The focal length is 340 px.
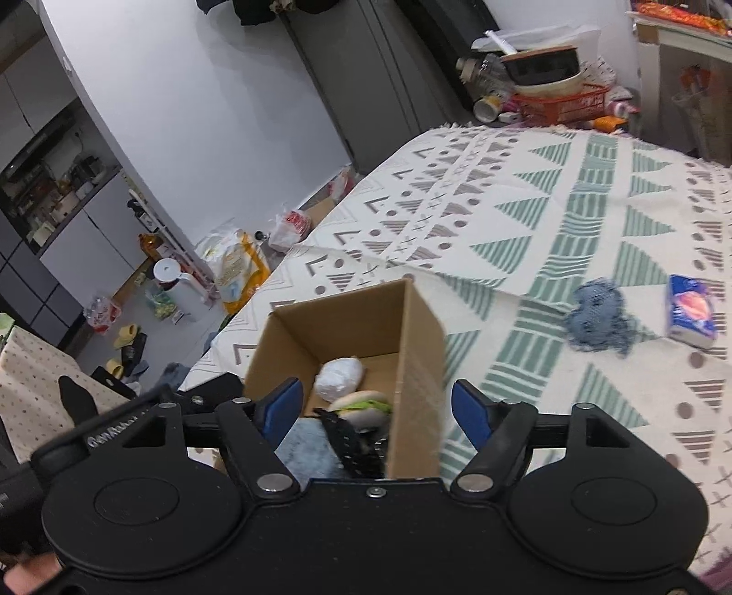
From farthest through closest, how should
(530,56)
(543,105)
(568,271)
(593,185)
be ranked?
(543,105), (530,56), (593,185), (568,271)

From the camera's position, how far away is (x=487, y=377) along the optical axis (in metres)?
0.28

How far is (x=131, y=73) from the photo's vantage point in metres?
0.78

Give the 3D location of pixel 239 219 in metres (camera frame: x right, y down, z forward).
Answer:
(-0.567, -0.341, 1.318)

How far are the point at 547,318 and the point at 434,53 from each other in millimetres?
688

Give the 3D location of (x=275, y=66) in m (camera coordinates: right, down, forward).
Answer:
(-0.443, -1.030, 1.191)

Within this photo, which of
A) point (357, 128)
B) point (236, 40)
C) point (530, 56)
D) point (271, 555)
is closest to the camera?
point (271, 555)

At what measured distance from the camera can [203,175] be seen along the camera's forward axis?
115.1cm

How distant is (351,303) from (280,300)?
0.21 metres

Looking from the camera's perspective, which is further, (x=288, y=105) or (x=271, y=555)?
(x=288, y=105)

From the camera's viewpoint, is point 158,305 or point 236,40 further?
point 158,305

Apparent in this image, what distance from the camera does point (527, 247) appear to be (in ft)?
1.21

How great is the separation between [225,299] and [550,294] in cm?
118.5

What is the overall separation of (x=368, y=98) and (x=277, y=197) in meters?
0.59

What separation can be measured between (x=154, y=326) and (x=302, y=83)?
1.41 meters

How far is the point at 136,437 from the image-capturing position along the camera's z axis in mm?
66

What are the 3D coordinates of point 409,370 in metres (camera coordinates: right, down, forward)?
(0.021, 0.045, 0.219)

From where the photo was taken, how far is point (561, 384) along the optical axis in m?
0.25

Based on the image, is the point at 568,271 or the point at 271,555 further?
the point at 568,271

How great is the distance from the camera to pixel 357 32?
102.1 centimetres

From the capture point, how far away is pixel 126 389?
43.00 inches

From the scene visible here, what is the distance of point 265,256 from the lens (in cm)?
125.8

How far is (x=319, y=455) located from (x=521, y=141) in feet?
1.84
